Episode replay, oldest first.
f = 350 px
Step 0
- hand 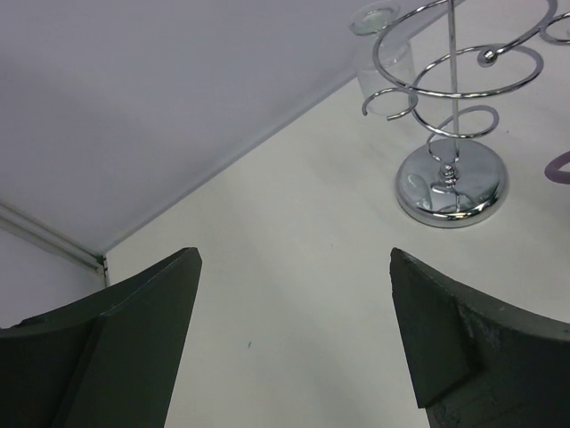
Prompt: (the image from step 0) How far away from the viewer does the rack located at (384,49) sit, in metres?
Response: 0.368 metres

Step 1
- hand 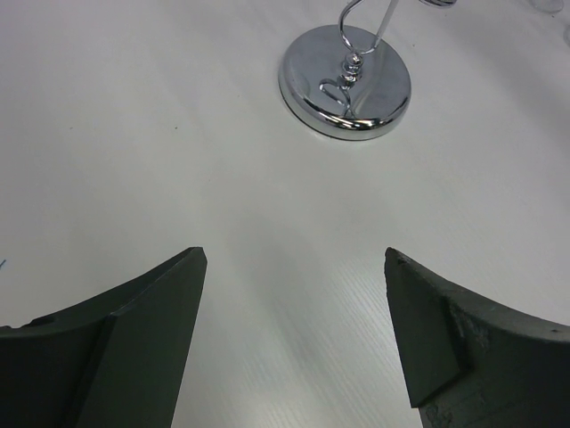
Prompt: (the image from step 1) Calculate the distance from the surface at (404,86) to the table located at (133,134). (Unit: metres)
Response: 0.286 metres

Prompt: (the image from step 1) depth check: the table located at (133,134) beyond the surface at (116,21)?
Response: no

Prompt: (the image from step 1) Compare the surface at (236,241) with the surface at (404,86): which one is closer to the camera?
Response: the surface at (236,241)

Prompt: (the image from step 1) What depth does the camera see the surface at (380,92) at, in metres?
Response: 0.367 metres

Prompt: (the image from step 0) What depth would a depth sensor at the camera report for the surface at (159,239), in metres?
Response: 0.672 metres

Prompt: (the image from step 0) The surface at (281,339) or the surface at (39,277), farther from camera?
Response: the surface at (39,277)

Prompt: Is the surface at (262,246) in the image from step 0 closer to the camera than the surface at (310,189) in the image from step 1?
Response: no

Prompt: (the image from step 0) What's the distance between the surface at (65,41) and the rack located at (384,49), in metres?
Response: 0.441 metres

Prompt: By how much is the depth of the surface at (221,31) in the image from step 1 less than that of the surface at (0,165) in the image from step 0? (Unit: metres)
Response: 0.156 metres

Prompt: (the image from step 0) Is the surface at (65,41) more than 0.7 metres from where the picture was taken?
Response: no

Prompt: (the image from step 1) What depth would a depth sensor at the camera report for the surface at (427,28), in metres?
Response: 0.444 metres

